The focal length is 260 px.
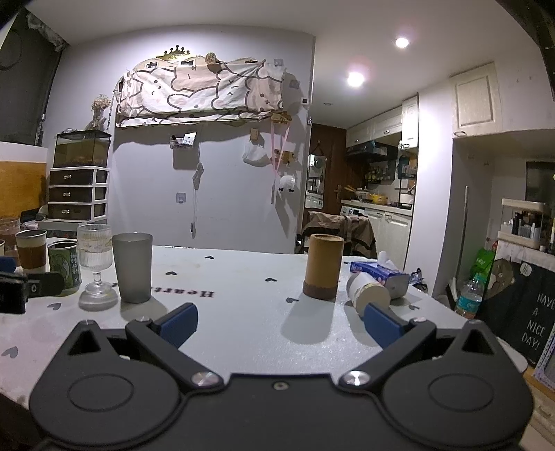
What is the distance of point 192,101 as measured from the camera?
1170 mm

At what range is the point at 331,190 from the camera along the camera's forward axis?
3556 mm

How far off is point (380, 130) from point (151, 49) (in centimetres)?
236.1

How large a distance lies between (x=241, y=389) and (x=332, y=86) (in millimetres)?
2501

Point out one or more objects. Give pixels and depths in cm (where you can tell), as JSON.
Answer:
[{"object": "brown cylinder", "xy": [323, 265], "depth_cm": 49.0}, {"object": "tissue pack", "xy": [378, 274]}, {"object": "white cup", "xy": [368, 293], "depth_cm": 40.8}]

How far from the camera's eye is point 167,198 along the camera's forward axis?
1.292 meters

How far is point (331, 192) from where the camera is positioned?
3559 millimetres

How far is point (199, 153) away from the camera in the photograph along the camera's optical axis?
1270mm

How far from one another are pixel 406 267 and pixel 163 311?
6.549 feet

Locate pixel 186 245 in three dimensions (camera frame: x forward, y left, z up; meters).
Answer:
(1.354, 0.537, -0.024)

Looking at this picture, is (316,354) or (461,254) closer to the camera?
(316,354)

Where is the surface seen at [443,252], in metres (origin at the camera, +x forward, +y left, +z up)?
(1.566, -1.121, -0.077)

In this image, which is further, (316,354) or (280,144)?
(280,144)

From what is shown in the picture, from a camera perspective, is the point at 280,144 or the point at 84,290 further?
the point at 280,144

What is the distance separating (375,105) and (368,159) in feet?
3.419

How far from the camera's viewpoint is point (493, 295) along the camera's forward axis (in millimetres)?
1151

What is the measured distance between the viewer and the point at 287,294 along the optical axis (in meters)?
0.511

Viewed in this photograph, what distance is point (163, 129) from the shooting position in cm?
120.2
